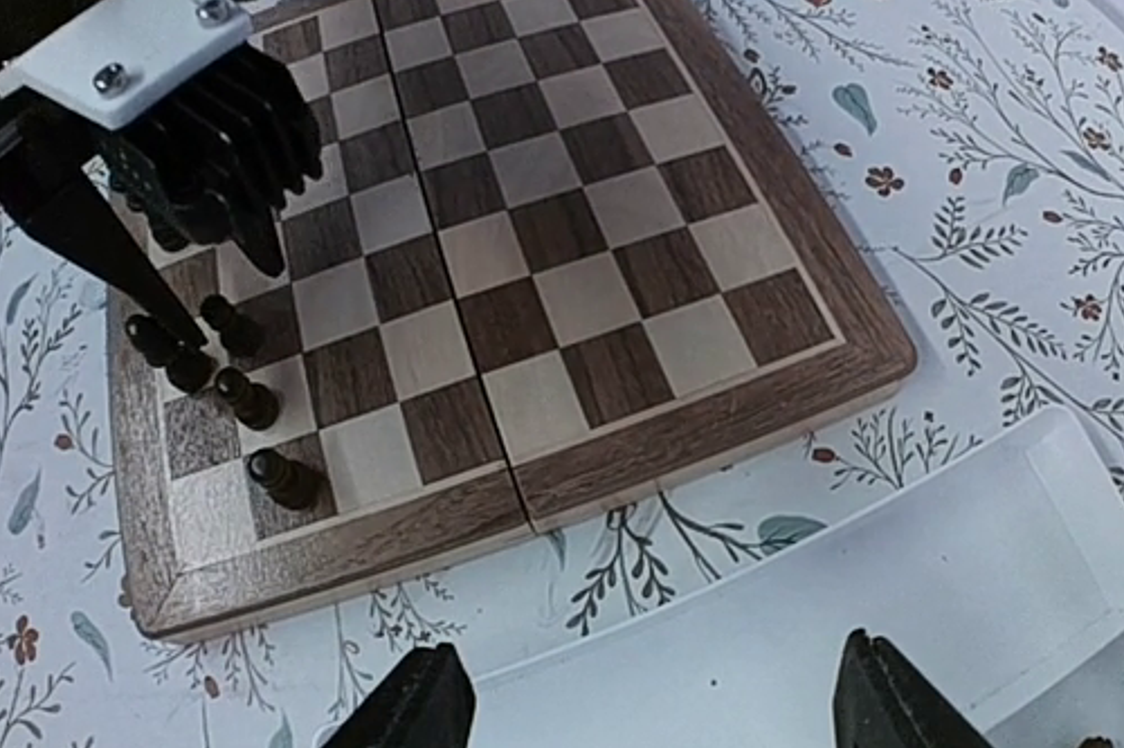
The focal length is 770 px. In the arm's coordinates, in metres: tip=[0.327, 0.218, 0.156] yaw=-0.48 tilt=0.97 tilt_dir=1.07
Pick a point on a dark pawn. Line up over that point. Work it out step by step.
Dark pawn: at (252, 400)
Where the gripper would land: (634, 689)
Error right in the image ≈ -0.125 m
Error up in the image ≈ 0.084 m
Image right, in the arm's axes = (cos(yaw), sin(yaw)) = (cos(-0.48), sin(-0.48)) = (0.887, -0.462)
Image up, in the arm's axes = (-sin(yaw), cos(yaw)) = (0.462, 0.887)
Move = error right * image right + error up * image up = -0.125 * (0.887, -0.462) + 0.084 * (0.462, 0.887) = (-0.072, 0.132) m
Target = tip + move = (0.327, 0.218) + (-0.072, 0.132) = (0.255, 0.350) m
Length of the move = sqrt((-0.072)^2 + 0.132^2) = 0.150 m
Already lined up (within 0.02 m)? 0.150 >= 0.02, so no
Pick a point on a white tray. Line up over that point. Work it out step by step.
White tray: at (1010, 573)
Where the gripper would land: (634, 689)
Error right in the image ≈ 0.134 m
Error up in the image ≈ 0.029 m
Image right, in the arm's axes = (cos(yaw), sin(yaw)) = (cos(-0.48), sin(-0.48)) = (0.887, -0.462)
Image up, in the arm's axes = (-sin(yaw), cos(yaw)) = (0.462, 0.887)
Move = error right * image right + error up * image up = 0.134 * (0.887, -0.462) + 0.029 * (0.462, 0.887) = (0.132, -0.036) m
Target = tip + move = (0.327, 0.218) + (0.132, -0.036) = (0.459, 0.182) m
Length of the move = sqrt(0.132^2 + (-0.036)^2) = 0.137 m
Already lined up (within 0.02 m)? 0.137 >= 0.02, so no
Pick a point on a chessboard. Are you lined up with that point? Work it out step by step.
Chessboard: at (572, 288)
Where the gripper would land: (634, 689)
Error right in the image ≈ -0.020 m
Error up in the image ≈ 0.134 m
Image right, in the arm's axes = (cos(yaw), sin(yaw)) = (cos(-0.48), sin(-0.48)) = (0.887, -0.462)
Image up, in the arm's axes = (-sin(yaw), cos(yaw)) = (0.462, 0.887)
Move = error right * image right + error up * image up = -0.020 * (0.887, -0.462) + 0.134 * (0.462, 0.887) = (0.044, 0.128) m
Target = tip + move = (0.327, 0.218) + (0.044, 0.128) = (0.371, 0.346) m
Length of the move = sqrt(0.044^2 + 0.128^2) = 0.135 m
Lined up (within 0.02 m)? 0.135 >= 0.02, so no
